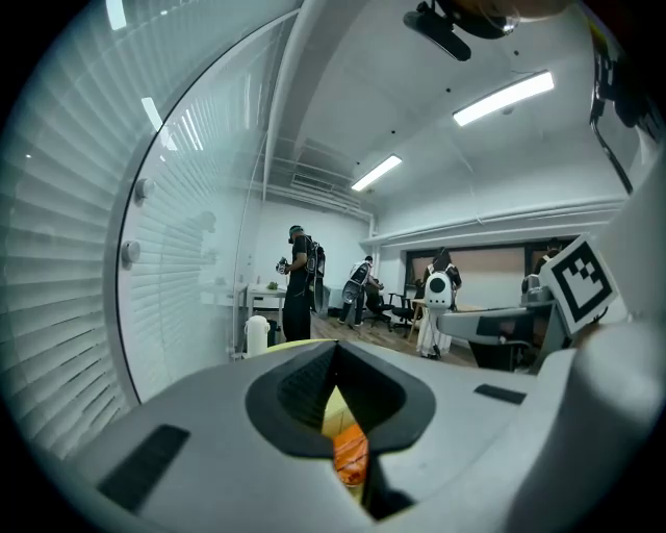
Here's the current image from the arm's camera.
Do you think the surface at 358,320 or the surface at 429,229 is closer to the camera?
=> the surface at 429,229
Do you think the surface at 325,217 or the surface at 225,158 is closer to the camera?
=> the surface at 225,158
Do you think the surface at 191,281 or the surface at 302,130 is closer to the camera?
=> the surface at 191,281
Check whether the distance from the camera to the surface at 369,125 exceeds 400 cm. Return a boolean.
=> false
